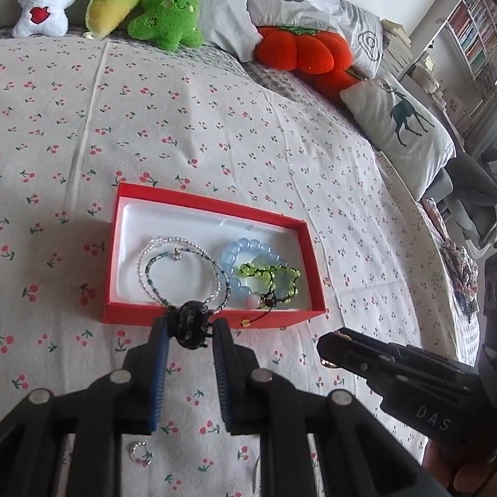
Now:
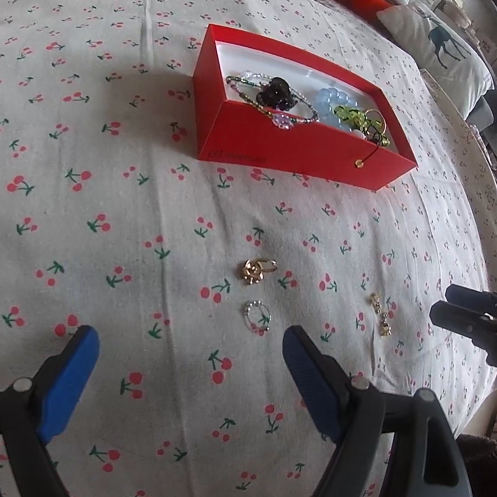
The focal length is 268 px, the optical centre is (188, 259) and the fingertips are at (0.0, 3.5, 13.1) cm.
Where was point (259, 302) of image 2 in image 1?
[143, 443]
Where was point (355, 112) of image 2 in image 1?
[260, 271]
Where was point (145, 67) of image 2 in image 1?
[67, 214]
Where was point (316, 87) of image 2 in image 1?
[229, 237]
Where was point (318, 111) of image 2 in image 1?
[223, 270]
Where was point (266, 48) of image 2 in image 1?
[179, 201]
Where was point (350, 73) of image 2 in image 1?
[271, 213]
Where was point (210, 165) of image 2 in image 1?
[112, 327]
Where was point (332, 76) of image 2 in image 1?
[250, 220]
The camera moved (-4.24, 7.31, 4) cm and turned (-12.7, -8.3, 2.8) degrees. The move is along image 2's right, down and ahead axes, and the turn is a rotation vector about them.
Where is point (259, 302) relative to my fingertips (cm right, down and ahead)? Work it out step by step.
Match in image 1: (143, 443)
Lens distortion: too large to triangulate
Depth by eye ~ 14.8 cm
Right of the camera = (x - centre x) * depth / focal length = (259 - 188) * 14.8 / 268 = 3.9 cm
Down from the camera = (y - centre y) * depth / focal length = (302 - 259) * 14.8 / 268 = 2.4 cm
Offset = (right, down, depth) - fingertips = (3.9, 2.4, 14.8) - (0.0, 3.5, 13.1) = (3.9, -1.1, 1.7) cm
If I closed now, would that point be between the fingertips? no
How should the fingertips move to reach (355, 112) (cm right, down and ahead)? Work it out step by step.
Match in image 1: (260, 271)
Lens distortion: too large to triangulate
Depth by eye ~ 14.9 cm
Right of the camera ~ 12.5 cm
Down from the camera ~ -11.1 cm
Offset = (right, down, depth) - fingertips = (12.5, -11.1, 14.9) - (0.0, 3.5, 13.1) = (12.5, -14.6, 1.8) cm
If I closed now, would that point be between the fingertips? no
